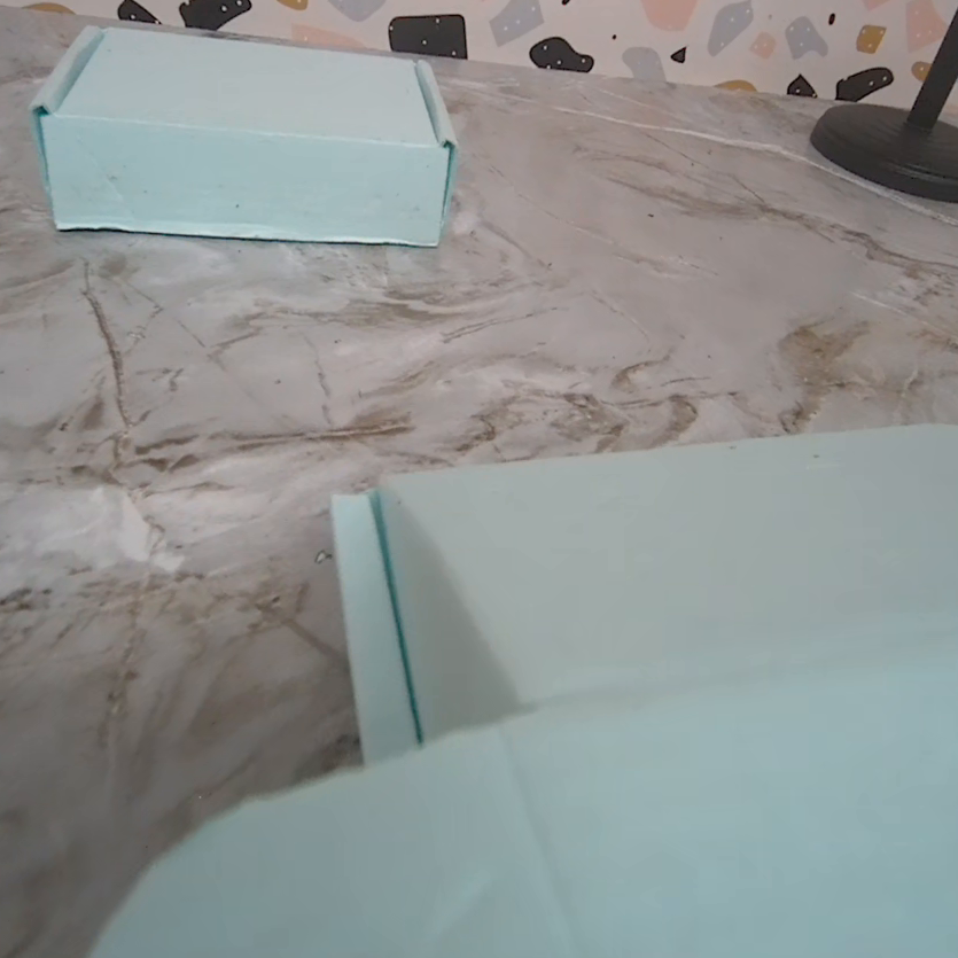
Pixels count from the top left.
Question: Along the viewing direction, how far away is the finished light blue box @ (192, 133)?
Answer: 28.5 cm

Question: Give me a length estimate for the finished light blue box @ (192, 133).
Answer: 15.2 cm

